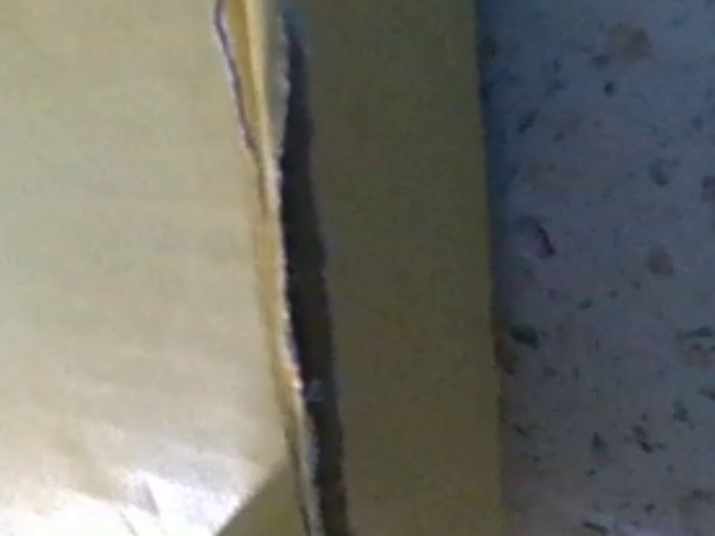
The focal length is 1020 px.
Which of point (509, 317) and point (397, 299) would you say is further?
point (509, 317)

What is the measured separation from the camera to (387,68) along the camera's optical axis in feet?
0.235

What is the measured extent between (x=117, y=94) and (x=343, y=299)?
0.085ft

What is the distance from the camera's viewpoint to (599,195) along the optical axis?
0.091 meters

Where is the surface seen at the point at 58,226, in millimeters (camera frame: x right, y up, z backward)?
(-26, 4, -88)

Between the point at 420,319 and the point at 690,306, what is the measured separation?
2.7 cm

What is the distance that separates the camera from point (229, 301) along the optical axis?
0.082m

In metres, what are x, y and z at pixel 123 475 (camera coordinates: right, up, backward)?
(-0.023, -0.020, -0.097)

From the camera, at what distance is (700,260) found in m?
0.089

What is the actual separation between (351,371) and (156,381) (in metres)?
0.025

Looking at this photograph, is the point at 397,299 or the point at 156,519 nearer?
the point at 397,299

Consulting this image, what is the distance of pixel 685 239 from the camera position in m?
0.089

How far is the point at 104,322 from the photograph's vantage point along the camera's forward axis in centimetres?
9.0

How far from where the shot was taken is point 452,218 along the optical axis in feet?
0.273

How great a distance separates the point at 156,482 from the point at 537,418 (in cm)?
3.8

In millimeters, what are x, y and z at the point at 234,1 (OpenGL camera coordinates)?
(-8, 16, -63)

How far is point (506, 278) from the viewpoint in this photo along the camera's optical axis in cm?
9.9

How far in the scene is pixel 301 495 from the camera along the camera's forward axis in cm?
7.5

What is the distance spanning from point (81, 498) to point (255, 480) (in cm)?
2.4

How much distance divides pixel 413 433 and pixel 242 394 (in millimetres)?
15
